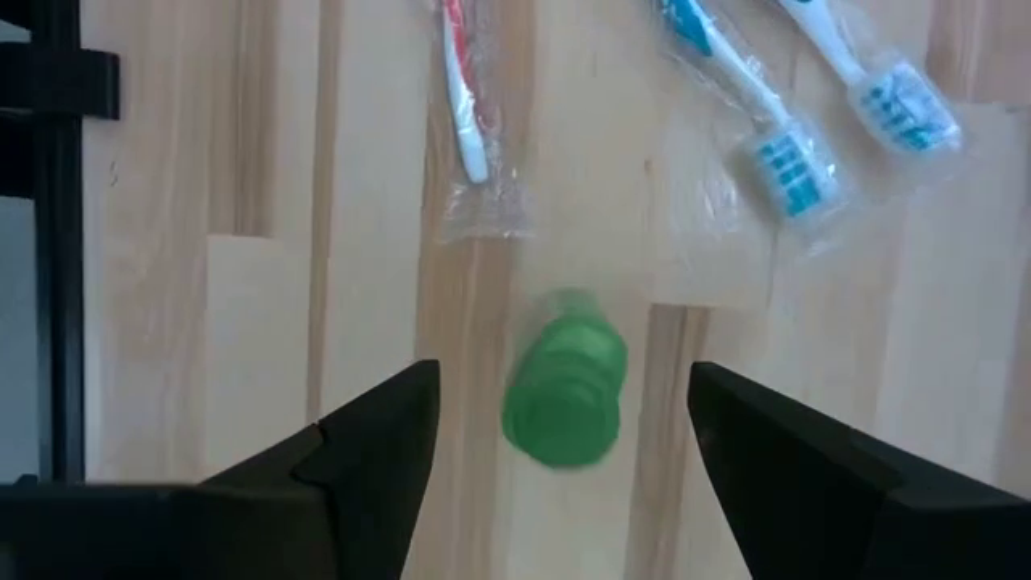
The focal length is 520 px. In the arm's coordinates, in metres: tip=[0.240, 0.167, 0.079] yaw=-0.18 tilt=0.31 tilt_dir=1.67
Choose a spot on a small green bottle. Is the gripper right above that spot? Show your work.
Small green bottle: pixel (559, 413)
Spot straight below the gripper: (566, 381)
Gap right in the picture ≈ -0.001 m
Gap up in the picture ≈ -0.006 m
Picture right, in the arm's axes = (cos(yaw), sin(yaw)) = (cos(-0.18), sin(-0.18)) = (0.984, -0.179)
Picture up, in the arm's axes = (-sin(yaw), cos(yaw)) = (0.179, 0.984)
Move = gap right × picture right + gap up × picture up = -0.001 × (0.984, -0.179) + (-0.006) × (0.179, 0.984) = (-0.002, -0.006) m
New position = tip + move = (0.240, 0.167) + (-0.002, -0.006) = (0.238, 0.161) m
Length of the move = √((-0.002)² + (-0.006)²) = 0.006 m
Lined up (within 0.02 m)? 0.006 < 0.02, so yes
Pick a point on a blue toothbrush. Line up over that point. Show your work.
Blue toothbrush: pixel (793, 158)
Spot straight below the gripper: (566, 381)
Gap right in the picture ≈ 0.078 m
Gap up in the picture ≈ 0.061 m
Picture right, in the arm's axes = (cos(yaw), sin(yaw)) = (cos(-0.18), sin(-0.18)) = (0.984, -0.179)
Picture up, in the arm's axes = (-sin(yaw), cos(yaw)) = (0.179, 0.984)
Move = gap right × picture right + gap up × picture up = 0.078 × (0.984, -0.179) + 0.061 × (0.179, 0.984) = (0.088, 0.046) m
New position = tip + move = (0.240, 0.167) + (0.088, 0.046) = (0.328, 0.213) m
Length of the move = √(0.088² + 0.046²) = 0.099 m
Lined up to begin with (within 0.02 m)? 0.099 ≥ 0.02, so no
